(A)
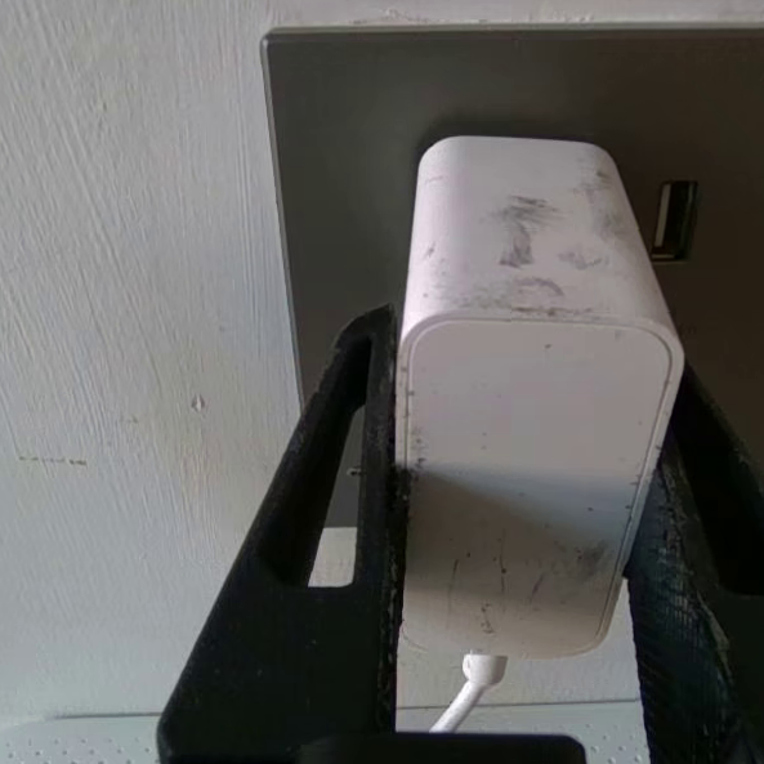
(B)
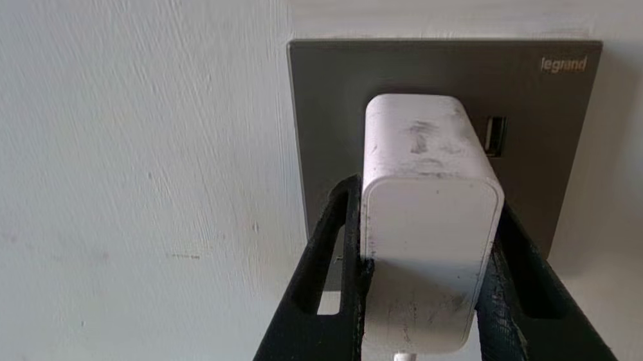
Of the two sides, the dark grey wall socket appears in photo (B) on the right.
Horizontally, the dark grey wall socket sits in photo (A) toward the right.
